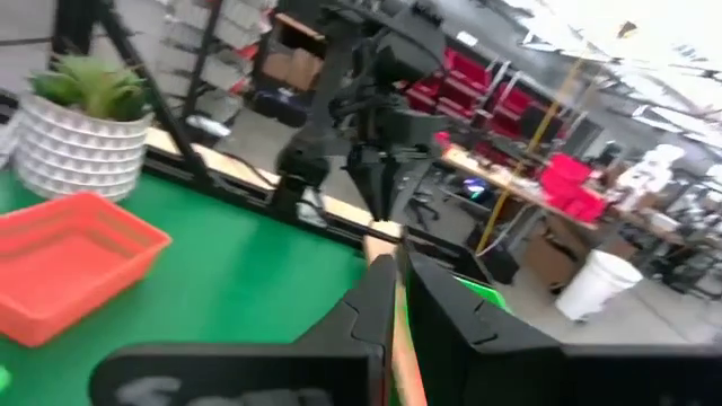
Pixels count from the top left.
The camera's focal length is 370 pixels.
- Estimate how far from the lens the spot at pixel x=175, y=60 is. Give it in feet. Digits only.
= 7.8
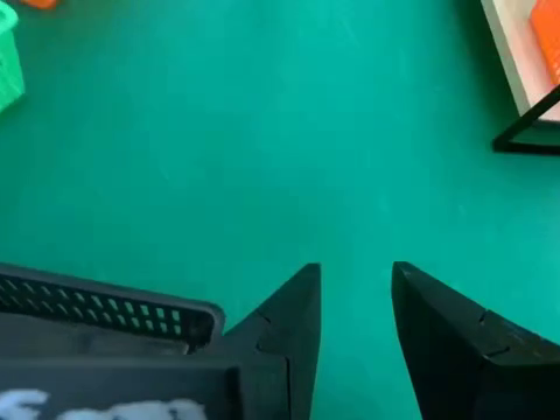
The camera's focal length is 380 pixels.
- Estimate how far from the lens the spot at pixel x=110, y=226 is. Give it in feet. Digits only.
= 0.8
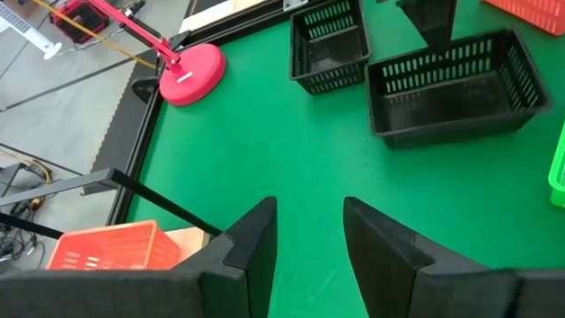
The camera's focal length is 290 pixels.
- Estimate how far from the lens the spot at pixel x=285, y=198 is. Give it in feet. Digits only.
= 1.2
